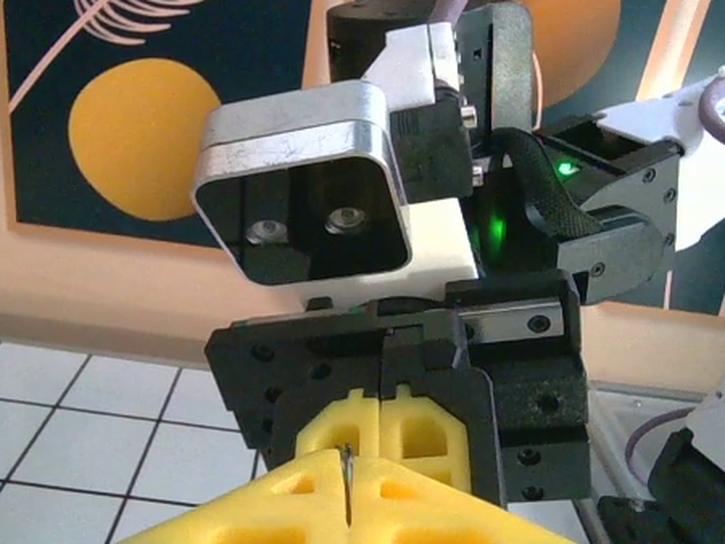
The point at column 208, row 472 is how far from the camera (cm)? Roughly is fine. 56
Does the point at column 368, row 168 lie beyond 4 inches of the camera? yes
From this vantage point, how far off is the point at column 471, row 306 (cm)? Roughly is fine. 18
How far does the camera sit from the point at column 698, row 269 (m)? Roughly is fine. 0.77
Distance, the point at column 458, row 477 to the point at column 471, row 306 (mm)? 55
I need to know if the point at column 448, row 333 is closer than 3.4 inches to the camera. no
